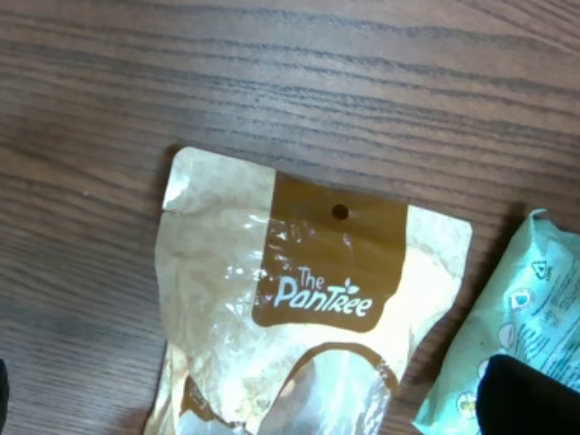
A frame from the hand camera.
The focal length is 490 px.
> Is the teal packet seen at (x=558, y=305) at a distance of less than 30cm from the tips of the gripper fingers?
yes
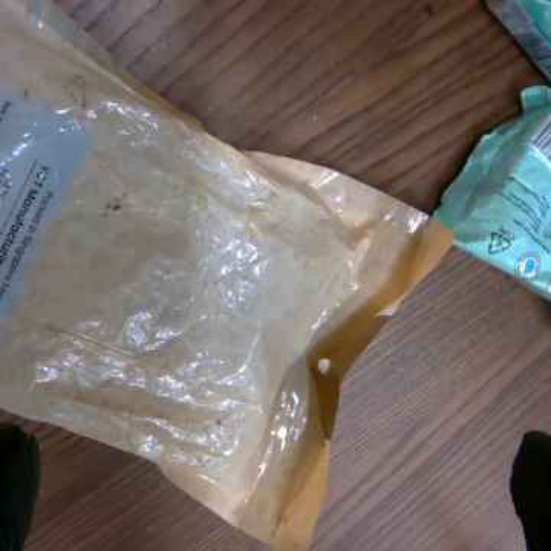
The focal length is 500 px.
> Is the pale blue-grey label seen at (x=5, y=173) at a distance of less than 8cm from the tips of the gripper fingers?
no
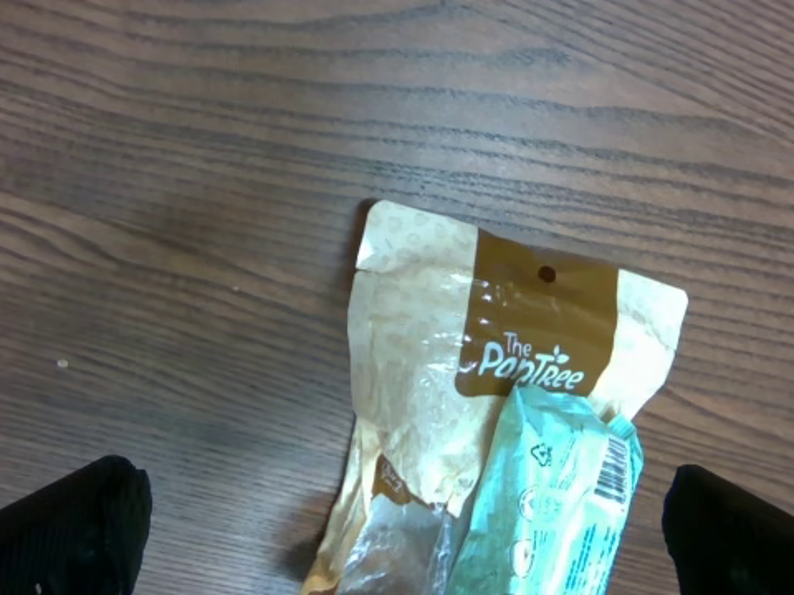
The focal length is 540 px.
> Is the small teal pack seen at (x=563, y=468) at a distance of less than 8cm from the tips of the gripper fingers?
no
